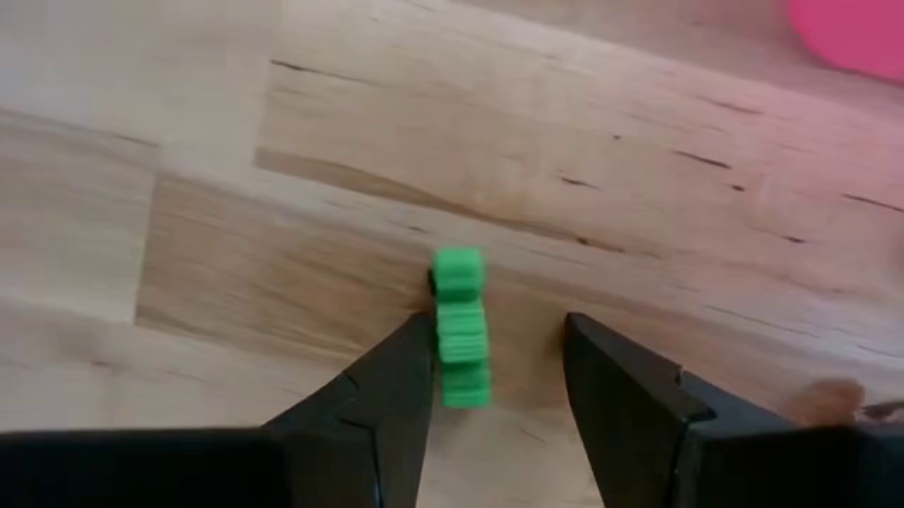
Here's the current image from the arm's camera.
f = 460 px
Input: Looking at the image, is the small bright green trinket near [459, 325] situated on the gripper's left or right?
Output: To center on the small bright green trinket near [459, 325], the arm must translate left.
